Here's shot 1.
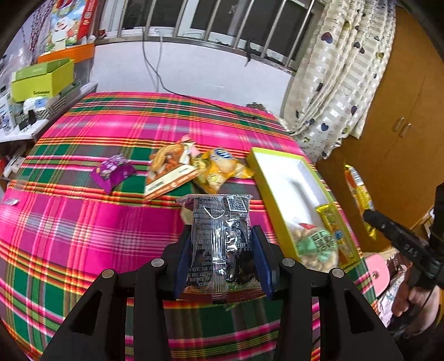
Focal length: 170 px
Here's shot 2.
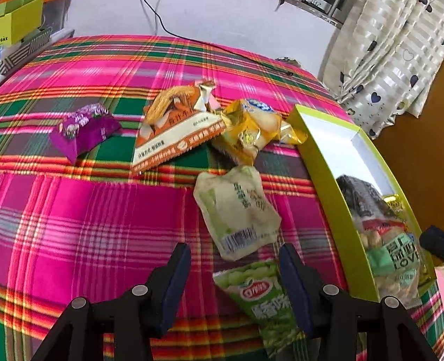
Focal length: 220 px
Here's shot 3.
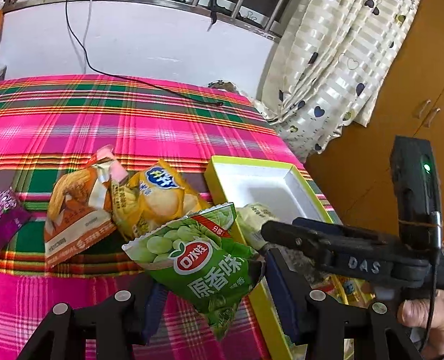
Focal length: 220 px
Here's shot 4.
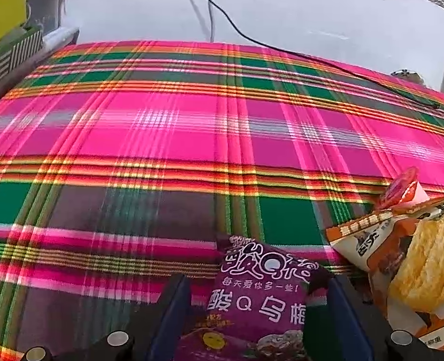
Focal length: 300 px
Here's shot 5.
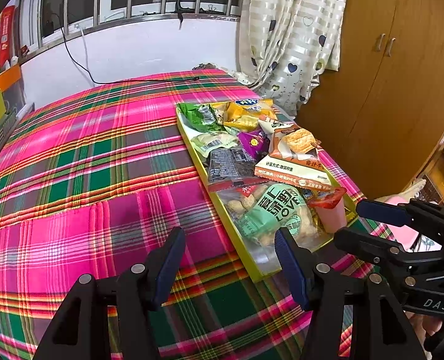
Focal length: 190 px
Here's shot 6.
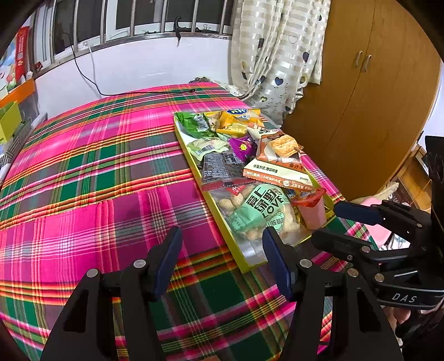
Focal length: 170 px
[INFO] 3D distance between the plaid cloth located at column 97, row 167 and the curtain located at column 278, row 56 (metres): 0.885
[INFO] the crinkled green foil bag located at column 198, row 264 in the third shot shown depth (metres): 0.087
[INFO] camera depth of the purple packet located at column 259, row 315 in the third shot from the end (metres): 0.100
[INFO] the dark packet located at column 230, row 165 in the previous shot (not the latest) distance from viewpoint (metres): 0.202
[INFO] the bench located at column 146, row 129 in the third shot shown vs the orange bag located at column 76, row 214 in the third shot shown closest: orange bag
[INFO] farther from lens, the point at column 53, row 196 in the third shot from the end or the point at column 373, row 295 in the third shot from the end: point at column 53, row 196 in the third shot from the end
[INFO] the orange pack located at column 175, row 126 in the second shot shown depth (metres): 0.165
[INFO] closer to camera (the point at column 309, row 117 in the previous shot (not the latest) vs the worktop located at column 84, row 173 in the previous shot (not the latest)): worktop located at column 84, row 173 in the previous shot (not the latest)
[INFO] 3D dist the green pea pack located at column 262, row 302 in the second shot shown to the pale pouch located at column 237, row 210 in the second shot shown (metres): 0.069
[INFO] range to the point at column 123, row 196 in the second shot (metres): 0.163
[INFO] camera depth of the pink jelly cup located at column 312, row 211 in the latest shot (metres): 0.175
